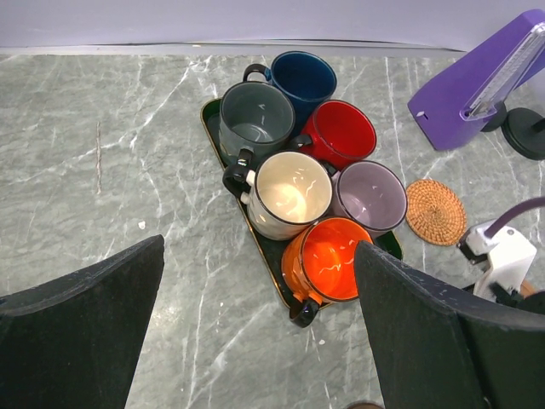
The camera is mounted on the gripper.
[request] How much distance lies between the point at (48, 186) and the point at (70, 288), point to point?
A: 0.240 m
B: 0.376 m
[reply] B
[request] Estimate depth: the point at (400, 177).
A: 0.518 m
B: 0.971 m
[reply] A
[request] What's the distance from my viewpoint to the point at (278, 209)?
A: 0.206 m
B: 0.099 m
C: 0.427 m
D: 0.048 m
[reply] C
[request] Which sits further from the lens, the point at (48, 186) or the point at (110, 99)?
A: the point at (110, 99)
B: the point at (48, 186)
[reply] A
[request] What's the camera's distance to the point at (70, 288)?
A: 0.088 m
B: 0.175 m
[reply] A
[request] Say the depth of the point at (272, 119).
A: 0.434 m
B: 0.954 m
[reply] A
[request] Please estimate how far the point at (272, 119) lies from the point at (110, 99).
A: 0.228 m
B: 0.420 m
C: 0.773 m
[reply] A
